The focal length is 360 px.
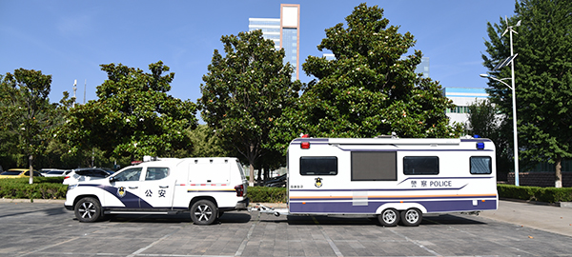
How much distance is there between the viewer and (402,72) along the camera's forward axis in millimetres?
18031

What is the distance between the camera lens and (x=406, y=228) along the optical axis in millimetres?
11164

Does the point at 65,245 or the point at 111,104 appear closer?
the point at 65,245

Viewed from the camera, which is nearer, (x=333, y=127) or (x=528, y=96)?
(x=333, y=127)

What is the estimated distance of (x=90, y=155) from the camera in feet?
143

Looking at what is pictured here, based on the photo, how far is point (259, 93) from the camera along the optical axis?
75.5 feet

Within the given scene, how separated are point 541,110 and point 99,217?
1000 inches

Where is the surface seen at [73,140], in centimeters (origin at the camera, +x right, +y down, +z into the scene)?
(-1124, 63, 1914)

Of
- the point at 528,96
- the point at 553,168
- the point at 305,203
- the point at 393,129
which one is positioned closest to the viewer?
the point at 305,203

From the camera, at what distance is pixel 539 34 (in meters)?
23.6

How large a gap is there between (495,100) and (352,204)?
21601mm

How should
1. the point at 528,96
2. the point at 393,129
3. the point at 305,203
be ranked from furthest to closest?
1. the point at 528,96
2. the point at 393,129
3. the point at 305,203

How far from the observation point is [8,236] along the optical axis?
9219 millimetres

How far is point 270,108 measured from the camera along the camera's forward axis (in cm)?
2314

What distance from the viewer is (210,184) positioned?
11602mm

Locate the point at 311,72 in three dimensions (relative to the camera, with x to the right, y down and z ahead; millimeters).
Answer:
(1468, -3240, 20984)

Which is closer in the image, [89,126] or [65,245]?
[65,245]

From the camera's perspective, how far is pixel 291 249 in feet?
26.8

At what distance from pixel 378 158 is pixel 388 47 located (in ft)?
28.9

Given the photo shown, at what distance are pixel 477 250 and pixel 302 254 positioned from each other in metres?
4.01

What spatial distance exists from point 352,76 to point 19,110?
18321 millimetres

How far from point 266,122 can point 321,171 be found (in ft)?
41.7

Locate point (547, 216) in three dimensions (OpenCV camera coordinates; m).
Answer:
(10.09, 3.40, 13.93)
